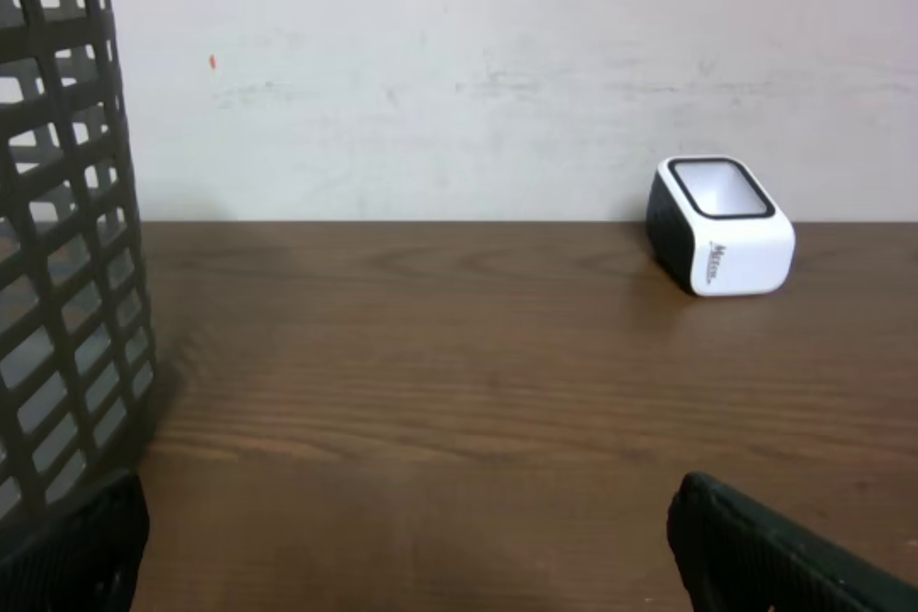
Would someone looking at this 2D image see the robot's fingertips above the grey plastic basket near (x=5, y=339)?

no

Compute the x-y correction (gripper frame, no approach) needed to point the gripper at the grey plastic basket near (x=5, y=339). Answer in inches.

5.6 in left, 0.9 in down

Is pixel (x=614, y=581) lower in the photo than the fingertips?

yes

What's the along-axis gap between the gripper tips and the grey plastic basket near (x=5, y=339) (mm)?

99 mm

